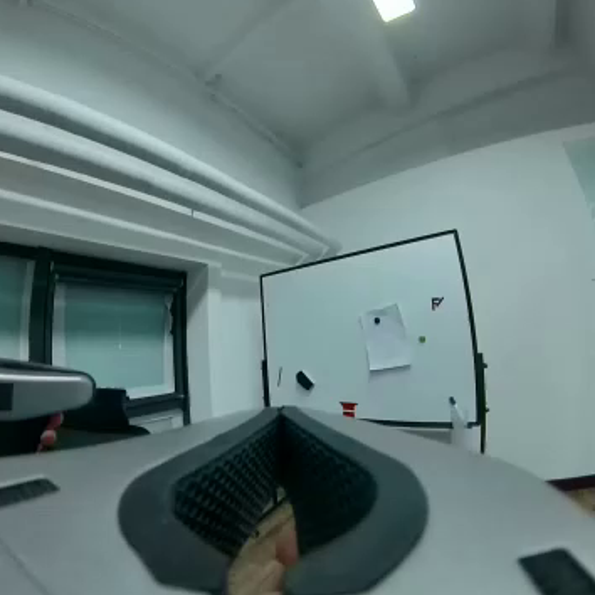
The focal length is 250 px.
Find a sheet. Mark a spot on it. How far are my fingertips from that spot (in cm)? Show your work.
Where the fingertips would meet: pixel (263, 396), depth ≈ 10.7 cm
Sheet: pixel (389, 336), depth ≈ 119.2 cm
Ahead = object depth - fingertip depth = 119.2 - 10.7 = 108.5 cm
Right of the fingertips ≈ 55.4 cm
Down from the fingertips ≈ 24.3 cm
Straight-line distance = √(ahead² + right² + down²) = √(108.5² + 55.4² + 24.3²) = 124.2 cm
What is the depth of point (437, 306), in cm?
107.5
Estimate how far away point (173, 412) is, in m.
1.538
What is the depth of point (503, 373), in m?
1.285
